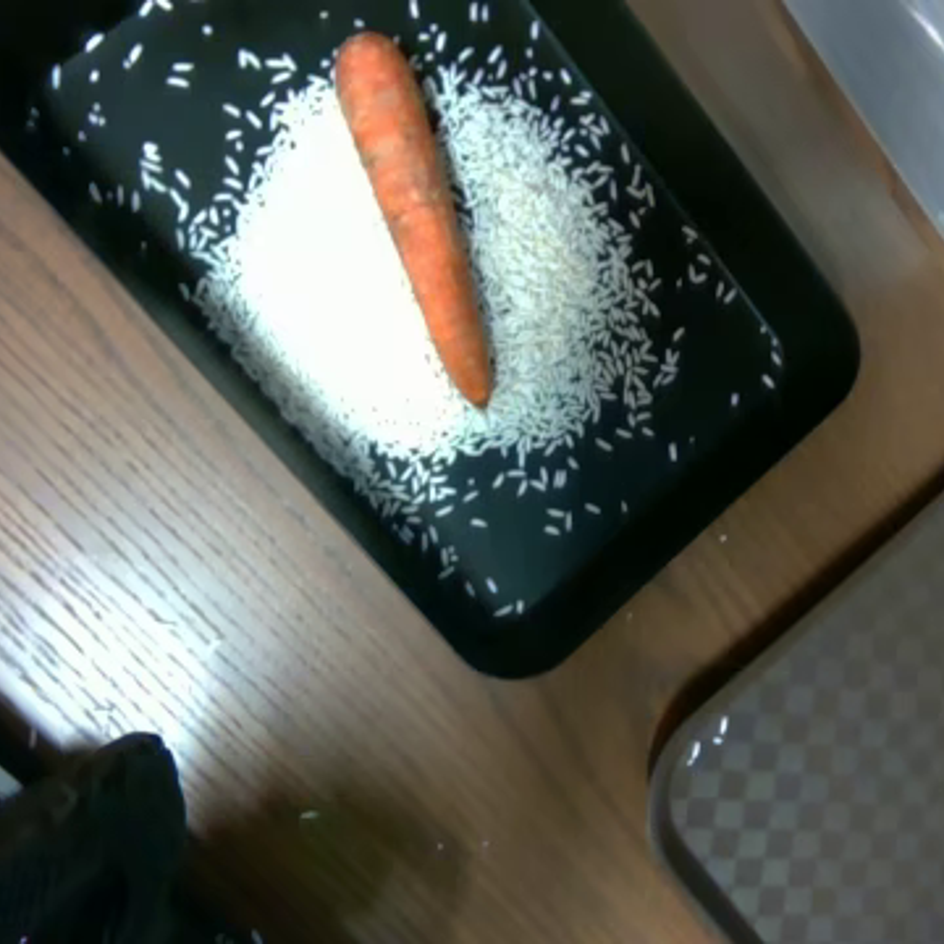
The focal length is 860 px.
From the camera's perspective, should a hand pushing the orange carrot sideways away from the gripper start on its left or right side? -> right
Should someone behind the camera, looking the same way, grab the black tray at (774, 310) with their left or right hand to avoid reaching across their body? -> right
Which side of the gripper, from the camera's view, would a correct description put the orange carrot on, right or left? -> left
